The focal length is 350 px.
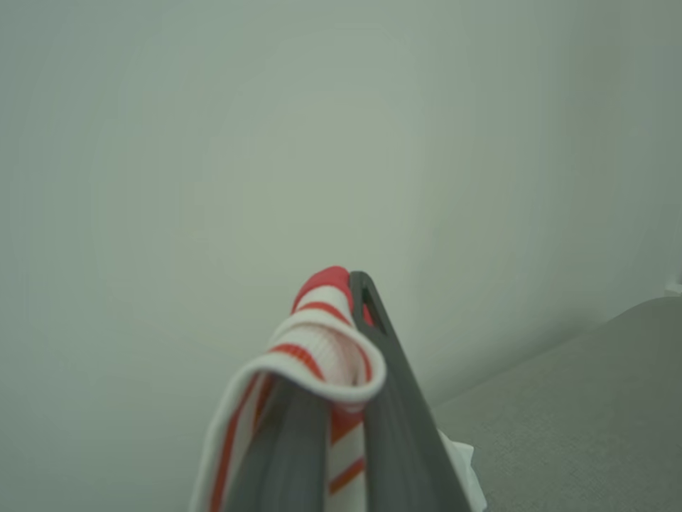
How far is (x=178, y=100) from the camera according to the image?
334 mm

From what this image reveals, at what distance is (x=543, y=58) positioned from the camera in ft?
1.640

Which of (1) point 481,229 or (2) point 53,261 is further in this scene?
(1) point 481,229

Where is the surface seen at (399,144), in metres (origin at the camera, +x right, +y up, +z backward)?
(0.074, 0.140, -0.440)

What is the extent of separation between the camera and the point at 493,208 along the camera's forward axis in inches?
21.29

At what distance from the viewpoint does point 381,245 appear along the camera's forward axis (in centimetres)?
47.5

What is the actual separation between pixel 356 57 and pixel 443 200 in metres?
0.220

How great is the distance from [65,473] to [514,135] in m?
0.717

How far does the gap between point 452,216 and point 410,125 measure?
0.148m

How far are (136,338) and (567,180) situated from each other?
689 millimetres

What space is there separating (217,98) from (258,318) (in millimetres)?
250

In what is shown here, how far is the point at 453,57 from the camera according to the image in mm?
428

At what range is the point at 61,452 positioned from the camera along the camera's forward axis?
1.225 feet

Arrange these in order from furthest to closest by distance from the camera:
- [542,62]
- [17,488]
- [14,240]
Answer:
1. [542,62]
2. [17,488]
3. [14,240]

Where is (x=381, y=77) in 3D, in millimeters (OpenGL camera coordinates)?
(46, 203, -399)

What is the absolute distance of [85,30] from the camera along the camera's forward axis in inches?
11.11

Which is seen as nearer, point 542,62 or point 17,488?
point 17,488

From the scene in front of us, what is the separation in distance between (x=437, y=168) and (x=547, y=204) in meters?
0.252

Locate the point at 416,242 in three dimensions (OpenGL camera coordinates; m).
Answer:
(0.107, 0.018, -0.498)

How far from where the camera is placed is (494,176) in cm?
52.3

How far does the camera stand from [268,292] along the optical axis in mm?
426

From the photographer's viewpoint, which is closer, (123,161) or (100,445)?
(123,161)

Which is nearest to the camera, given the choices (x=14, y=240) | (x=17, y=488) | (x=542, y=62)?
(x=14, y=240)
